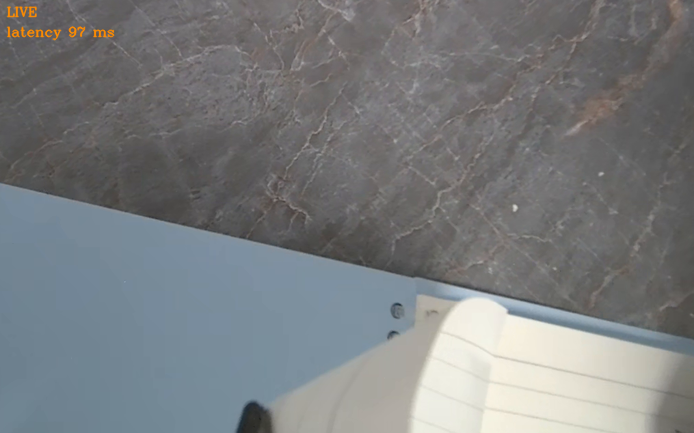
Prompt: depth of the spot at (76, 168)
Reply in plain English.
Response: Roughly 15.7 centimetres from the viewpoint.

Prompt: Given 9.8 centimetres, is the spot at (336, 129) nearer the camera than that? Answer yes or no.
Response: No

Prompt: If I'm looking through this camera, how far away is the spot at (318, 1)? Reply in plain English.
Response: Looks like 19.5 centimetres.

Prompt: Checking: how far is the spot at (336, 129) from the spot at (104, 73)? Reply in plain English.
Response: Approximately 9.6 centimetres.

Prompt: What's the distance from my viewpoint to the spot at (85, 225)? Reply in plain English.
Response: It's roughly 15.5 centimetres from the lens.

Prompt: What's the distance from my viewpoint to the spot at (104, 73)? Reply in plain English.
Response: I'd estimate 16.3 centimetres.

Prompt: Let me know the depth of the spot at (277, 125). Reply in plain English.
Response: About 18.3 centimetres.

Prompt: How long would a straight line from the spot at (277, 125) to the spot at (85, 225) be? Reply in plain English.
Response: ~8.1 centimetres

